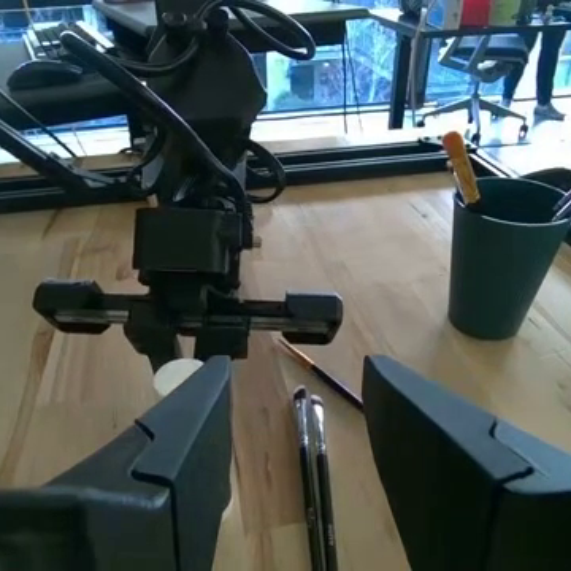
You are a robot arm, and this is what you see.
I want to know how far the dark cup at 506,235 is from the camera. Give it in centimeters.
about 33.8 centimeters
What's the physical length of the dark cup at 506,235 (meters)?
about 0.119 meters
